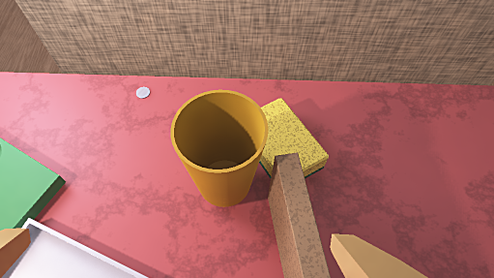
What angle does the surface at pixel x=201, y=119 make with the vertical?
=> 7 deg.
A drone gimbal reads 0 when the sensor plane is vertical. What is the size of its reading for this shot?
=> 59 deg.
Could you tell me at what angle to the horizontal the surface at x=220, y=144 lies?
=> 83 deg.
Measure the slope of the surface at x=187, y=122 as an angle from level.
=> 83 deg.
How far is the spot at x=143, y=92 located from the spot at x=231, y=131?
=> 167mm.
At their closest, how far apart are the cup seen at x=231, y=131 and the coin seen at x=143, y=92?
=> 133mm.
